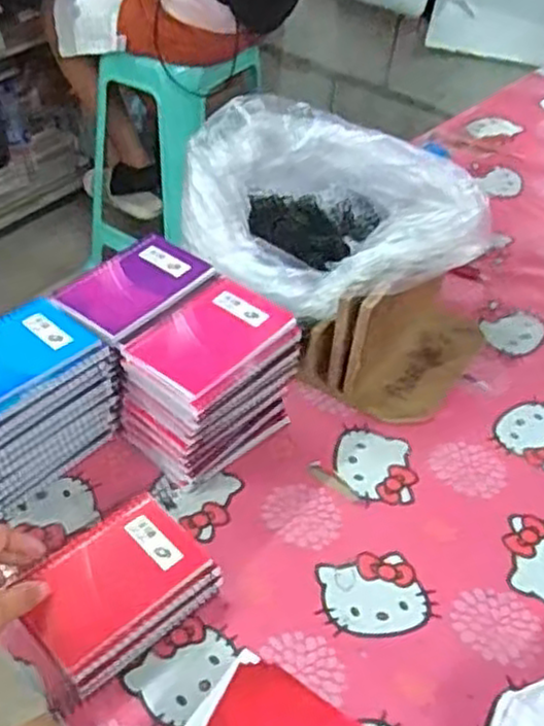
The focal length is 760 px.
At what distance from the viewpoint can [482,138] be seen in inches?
44.58

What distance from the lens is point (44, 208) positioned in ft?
6.765

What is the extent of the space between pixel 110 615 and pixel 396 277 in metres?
0.380

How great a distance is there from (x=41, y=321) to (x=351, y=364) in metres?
0.292

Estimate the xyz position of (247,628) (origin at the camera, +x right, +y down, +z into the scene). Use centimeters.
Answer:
(-1.9, 20.5, 57.9)

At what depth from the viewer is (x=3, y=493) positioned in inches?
23.86

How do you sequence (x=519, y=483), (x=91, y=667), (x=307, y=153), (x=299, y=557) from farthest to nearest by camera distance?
(x=307, y=153) > (x=519, y=483) > (x=299, y=557) > (x=91, y=667)

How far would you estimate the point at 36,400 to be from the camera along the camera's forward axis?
58.5 cm

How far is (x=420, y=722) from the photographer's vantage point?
534 mm

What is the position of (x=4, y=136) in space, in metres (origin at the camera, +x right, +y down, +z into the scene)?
(-0.712, -0.602, 1.979)

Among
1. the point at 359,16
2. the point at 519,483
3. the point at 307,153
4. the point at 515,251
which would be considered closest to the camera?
the point at 519,483

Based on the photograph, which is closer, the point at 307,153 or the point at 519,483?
the point at 519,483

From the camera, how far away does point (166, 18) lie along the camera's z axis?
1.485 metres

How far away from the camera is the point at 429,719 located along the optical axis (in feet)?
1.758

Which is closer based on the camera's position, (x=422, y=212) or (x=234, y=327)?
(x=234, y=327)

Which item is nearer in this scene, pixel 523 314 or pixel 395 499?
pixel 395 499

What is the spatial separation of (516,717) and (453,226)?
406 millimetres

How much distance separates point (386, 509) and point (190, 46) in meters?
1.186

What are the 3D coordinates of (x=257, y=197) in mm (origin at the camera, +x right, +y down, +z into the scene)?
(-18, -186, 861)

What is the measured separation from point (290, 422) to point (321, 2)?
1738 millimetres

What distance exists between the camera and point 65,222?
6.594ft

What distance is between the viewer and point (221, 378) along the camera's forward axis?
60.7cm

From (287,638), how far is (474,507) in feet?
0.683
